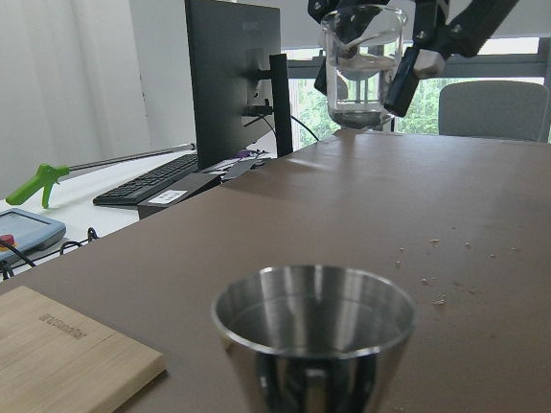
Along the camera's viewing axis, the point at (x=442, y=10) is twenty-five centimetres out.
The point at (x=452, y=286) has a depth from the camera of fifty centimetres.
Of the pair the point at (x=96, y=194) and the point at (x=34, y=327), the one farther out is the point at (x=96, y=194).
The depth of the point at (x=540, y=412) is thirty-three centimetres.
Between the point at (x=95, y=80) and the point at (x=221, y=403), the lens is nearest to the point at (x=221, y=403).
